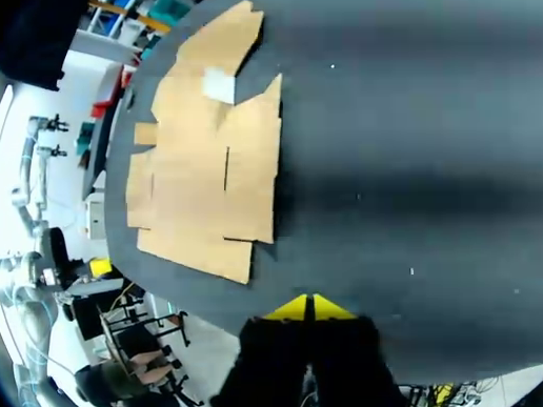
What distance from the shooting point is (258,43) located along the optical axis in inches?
8.47

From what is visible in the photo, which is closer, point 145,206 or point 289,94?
point 289,94

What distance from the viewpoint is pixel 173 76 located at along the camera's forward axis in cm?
33.4

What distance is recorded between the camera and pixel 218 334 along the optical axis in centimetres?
141.9

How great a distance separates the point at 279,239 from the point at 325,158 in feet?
0.245

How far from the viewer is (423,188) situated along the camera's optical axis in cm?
11.7

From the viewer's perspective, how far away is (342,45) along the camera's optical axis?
0.505 feet

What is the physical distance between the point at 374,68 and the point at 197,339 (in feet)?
6.879

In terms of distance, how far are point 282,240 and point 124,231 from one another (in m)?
0.448

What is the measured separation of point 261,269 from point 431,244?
5.49 inches

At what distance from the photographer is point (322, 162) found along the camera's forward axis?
16.1cm

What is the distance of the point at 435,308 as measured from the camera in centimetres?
10.5

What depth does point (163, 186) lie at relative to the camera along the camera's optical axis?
0.304m

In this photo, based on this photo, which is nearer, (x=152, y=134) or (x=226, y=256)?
(x=226, y=256)

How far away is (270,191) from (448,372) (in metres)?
0.203

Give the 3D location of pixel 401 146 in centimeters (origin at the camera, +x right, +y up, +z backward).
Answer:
(8.6, 4.0, -12.6)

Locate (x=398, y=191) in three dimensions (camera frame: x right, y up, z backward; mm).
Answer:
(82, 8, -127)

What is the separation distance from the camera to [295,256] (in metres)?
0.170

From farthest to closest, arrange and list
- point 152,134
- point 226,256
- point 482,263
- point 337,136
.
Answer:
point 152,134 > point 226,256 > point 337,136 > point 482,263

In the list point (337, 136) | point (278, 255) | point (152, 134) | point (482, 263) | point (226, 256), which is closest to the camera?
point (482, 263)

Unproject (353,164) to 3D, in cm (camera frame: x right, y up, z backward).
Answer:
(5.7, 2.8, -14.7)

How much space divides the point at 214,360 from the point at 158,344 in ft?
4.136
